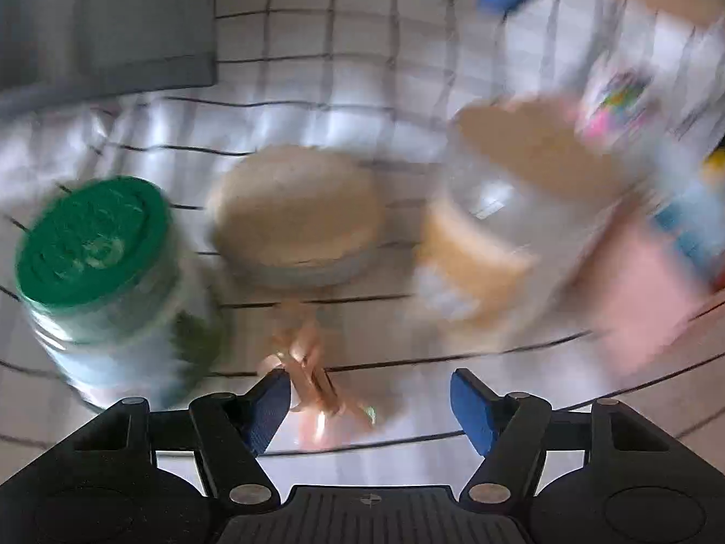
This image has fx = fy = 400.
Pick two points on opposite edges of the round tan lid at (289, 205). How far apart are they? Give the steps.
Actual size ≈ 10.0 cm
Endpoints: (208, 209), (379, 202)
Size in the image = √((379 - 208)² + (209 - 202)²) = 171 px
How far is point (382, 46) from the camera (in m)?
0.28
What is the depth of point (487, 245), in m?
0.15
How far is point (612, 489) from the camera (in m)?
0.05
